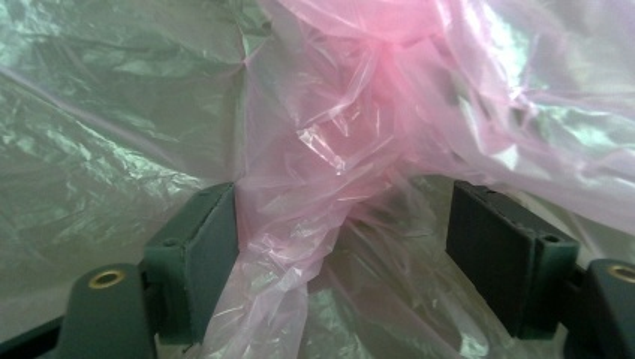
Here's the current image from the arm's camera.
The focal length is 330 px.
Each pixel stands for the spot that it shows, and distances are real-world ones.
Say how far the point at (135, 87) is from the point at (120, 135). ~20 mm
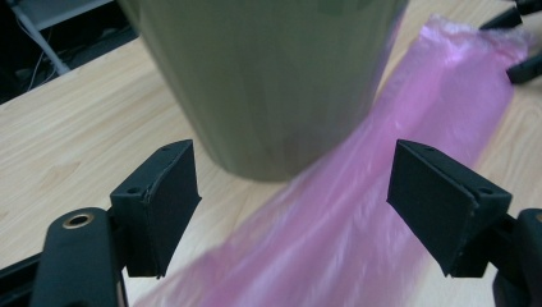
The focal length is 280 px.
Say how far the point at (35, 118) is from the point at (334, 174). ~345 mm
